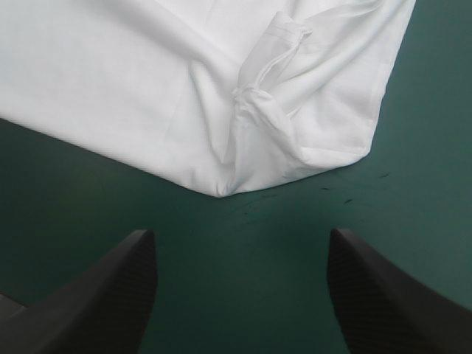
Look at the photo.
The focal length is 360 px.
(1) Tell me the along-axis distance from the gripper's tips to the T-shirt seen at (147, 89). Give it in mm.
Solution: 219
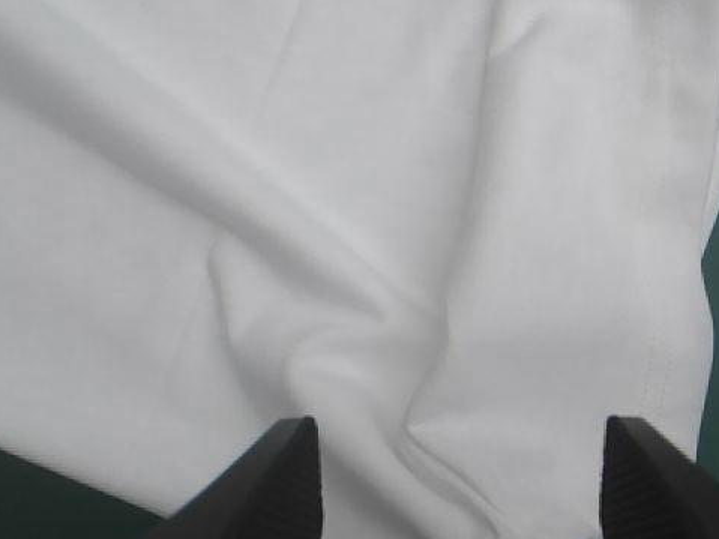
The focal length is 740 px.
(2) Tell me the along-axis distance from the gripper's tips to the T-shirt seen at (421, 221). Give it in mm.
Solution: 147
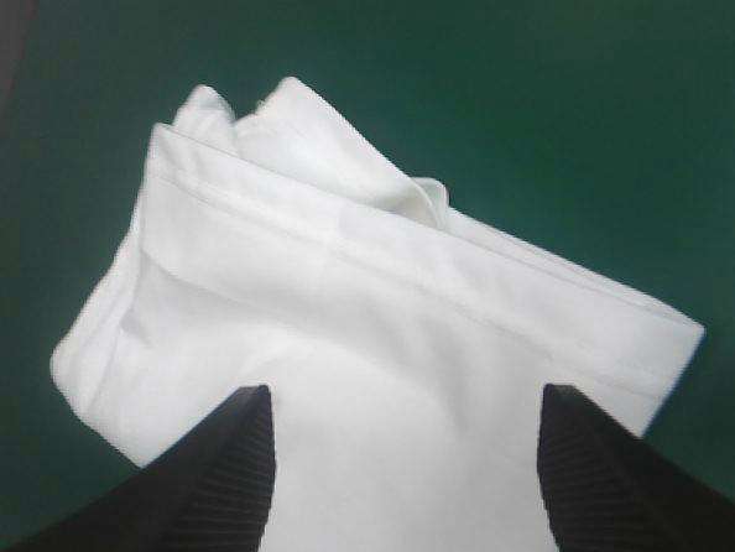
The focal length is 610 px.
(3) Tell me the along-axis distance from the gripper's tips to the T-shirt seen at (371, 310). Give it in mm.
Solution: 128
